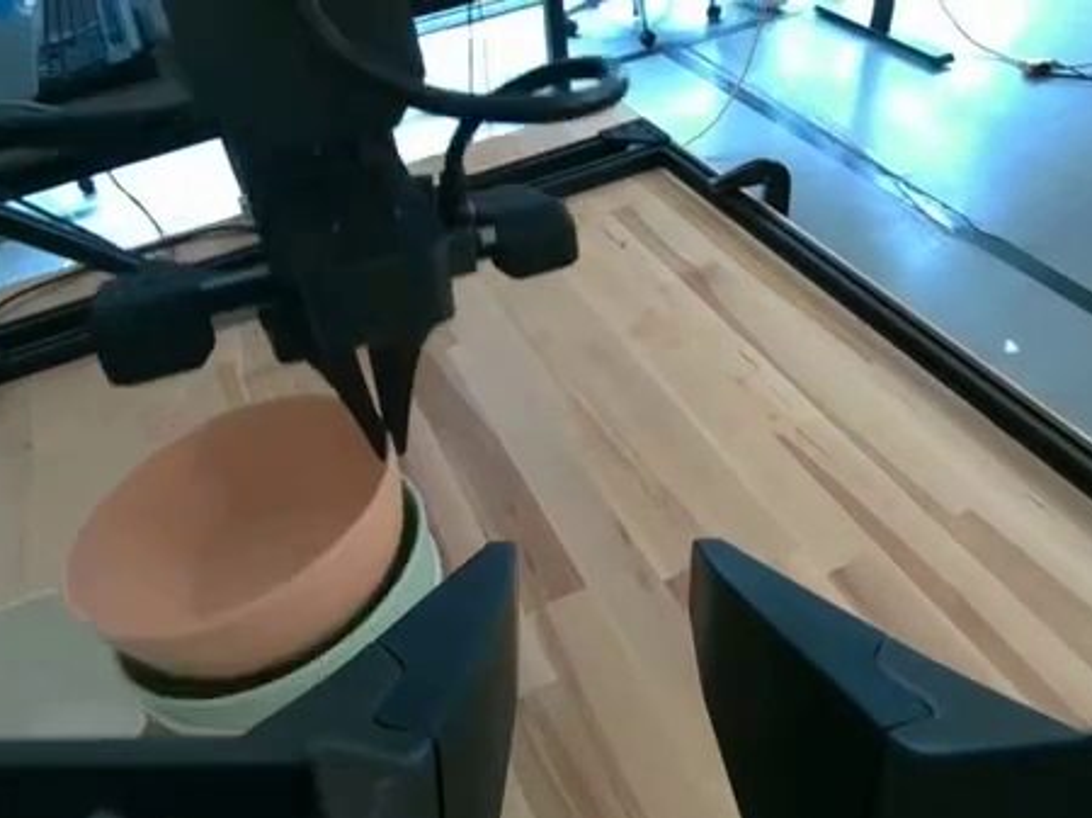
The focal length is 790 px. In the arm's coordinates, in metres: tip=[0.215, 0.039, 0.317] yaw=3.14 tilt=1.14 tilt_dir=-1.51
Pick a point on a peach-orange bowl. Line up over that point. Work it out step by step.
Peach-orange bowl: at (236, 547)
Going straight down, the gripper lands: below the picture
Error right in the picture: about -0.195 m
Error up in the picture: about 0.178 m
Picture right, in the arm's axes = (cos(yaw), sin(yaw)) = (cos(3.14), sin(3.14)) = (-1.000, 0.002)
Picture up, in the arm's axes = (-sin(yaw), cos(yaw)) = (-0.002, -1.000)
Move = error right * picture right + error up * picture up = -0.195 * (-1.000, 0.002) + 0.178 * (-0.002, -1.000) = (0.195, -0.178) m
Goal = tip + move = (0.215, 0.039) + (0.195, -0.178) = (0.410, -0.139) m
Distance to move = sqrt(0.195^2 + (-0.178)^2) = 0.264 m
Already lined up (within 0.02 m)? 0.264 >= 0.02, so no
